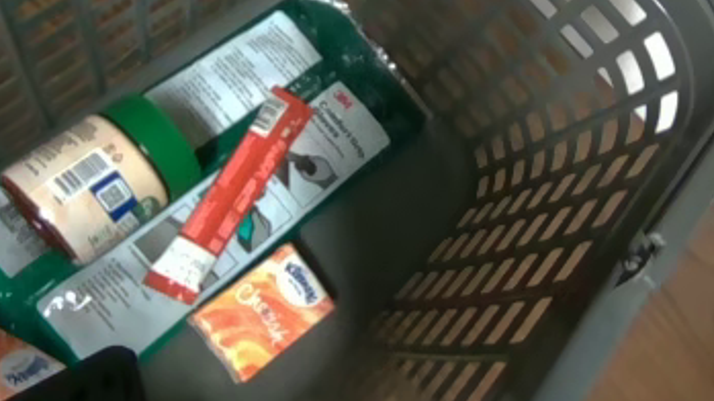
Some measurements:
The horizontal direction the red tube at <230, 191> must move in the image to reach the jar at <101, 170> is left.
The answer for where the green packet at <330, 88> is vertically in the image relative to the jar at <101, 170> is up.
On the horizontal axis of the image, the orange packet at <262, 307> is positioned relative to the gripper on the left.
Sliding the green packet at <330, 88> over to the red tube at <230, 191> would move it in the image in this vertical direction: down.
